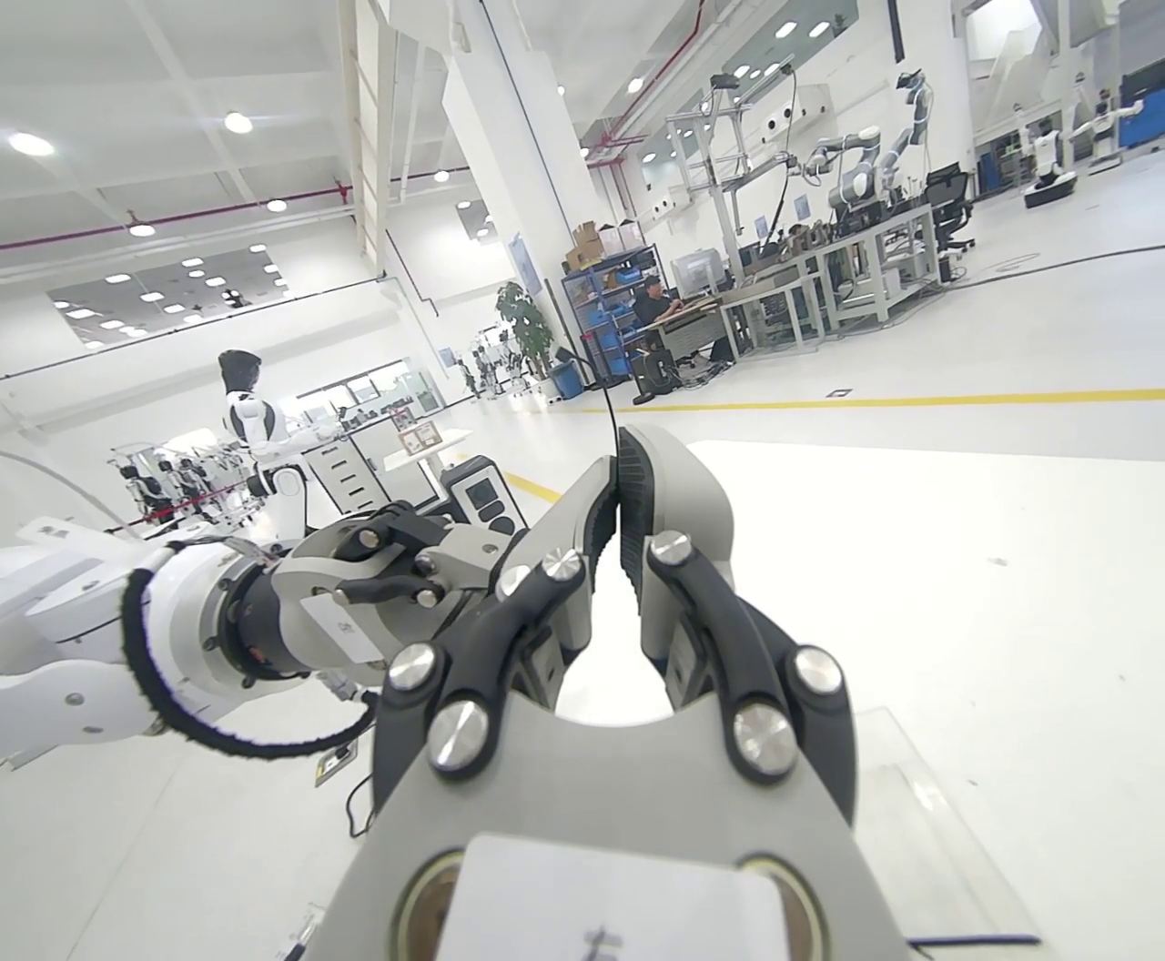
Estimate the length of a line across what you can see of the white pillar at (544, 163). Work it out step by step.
Physical size ≈ 117.3 cm
Edge pixels: (481, 189), (579, 150)
Apparent size = √((579 − 481)² + (189 − 150)²) = 105 px
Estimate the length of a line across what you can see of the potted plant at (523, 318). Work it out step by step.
Physical size ≈ 121.3 cm
Edge pixels: (504, 285), (549, 364)
Apparent size = √((549 − 504)² + (364 − 285)²) = 91 px
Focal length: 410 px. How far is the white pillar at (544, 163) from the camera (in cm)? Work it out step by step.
Distance from the camera = focal length × physical size / apparent size = 410 × 117.3 / 105 = 458.0 cm
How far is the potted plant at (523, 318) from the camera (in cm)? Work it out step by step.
Distance from the camera = focal length × physical size / apparent size = 410 × 121.3 / 91 = 546.5 cm
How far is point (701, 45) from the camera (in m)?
5.295
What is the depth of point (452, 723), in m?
0.058
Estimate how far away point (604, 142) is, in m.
6.151
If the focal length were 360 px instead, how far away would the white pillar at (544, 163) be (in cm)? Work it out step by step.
Distance from the camera = focal length × physical size / apparent size = 360 × 117.3 / 105 = 402.2 cm
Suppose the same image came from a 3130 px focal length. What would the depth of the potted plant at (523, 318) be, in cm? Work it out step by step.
Distance from the camera = focal length × physical size / apparent size = 3130 × 121.3 / 91 = 4172.2 cm
